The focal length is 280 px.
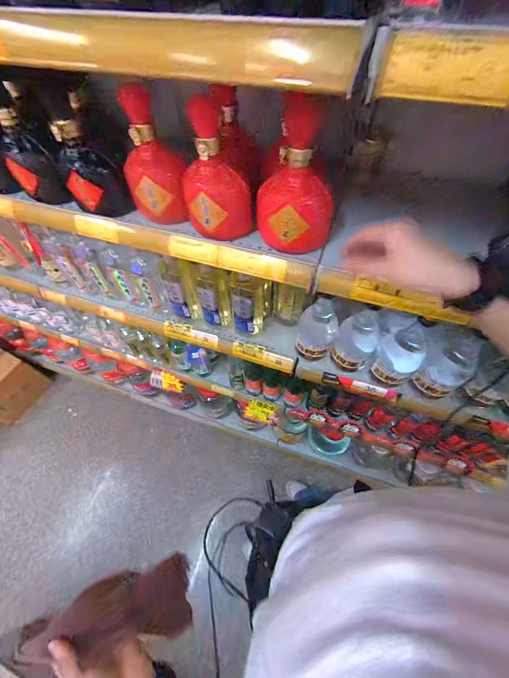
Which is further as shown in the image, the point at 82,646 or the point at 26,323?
the point at 26,323

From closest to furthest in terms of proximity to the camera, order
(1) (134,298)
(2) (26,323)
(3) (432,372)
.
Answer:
1. (3) (432,372)
2. (1) (134,298)
3. (2) (26,323)

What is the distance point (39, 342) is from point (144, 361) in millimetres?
683

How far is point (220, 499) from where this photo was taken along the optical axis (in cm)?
144.9

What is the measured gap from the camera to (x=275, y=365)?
0.720 m

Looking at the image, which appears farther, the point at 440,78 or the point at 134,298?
the point at 134,298

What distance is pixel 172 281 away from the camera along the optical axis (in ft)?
2.140

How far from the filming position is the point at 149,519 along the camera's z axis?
4.653ft

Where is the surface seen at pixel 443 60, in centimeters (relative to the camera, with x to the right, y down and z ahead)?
(13.7, -20.2, 20.2)

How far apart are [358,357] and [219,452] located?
1140mm

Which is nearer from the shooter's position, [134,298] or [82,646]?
[82,646]

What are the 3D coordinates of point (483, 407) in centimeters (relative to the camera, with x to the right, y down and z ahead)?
(49.7, 15.0, 60.3)

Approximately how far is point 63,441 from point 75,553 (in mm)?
574

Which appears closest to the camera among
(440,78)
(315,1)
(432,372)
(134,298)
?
(440,78)

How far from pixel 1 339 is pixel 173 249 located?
1.675 metres

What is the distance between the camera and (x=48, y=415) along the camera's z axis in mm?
1641

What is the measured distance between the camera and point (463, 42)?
197mm

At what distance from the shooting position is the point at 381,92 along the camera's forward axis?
22.0 centimetres

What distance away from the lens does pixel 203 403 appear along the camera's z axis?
1441mm

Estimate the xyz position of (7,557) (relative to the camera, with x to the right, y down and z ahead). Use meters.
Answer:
(-1.112, 0.986, 1.250)

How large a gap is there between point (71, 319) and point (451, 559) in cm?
129.1

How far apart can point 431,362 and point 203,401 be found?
1.060 meters

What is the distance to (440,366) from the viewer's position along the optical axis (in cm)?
59.1
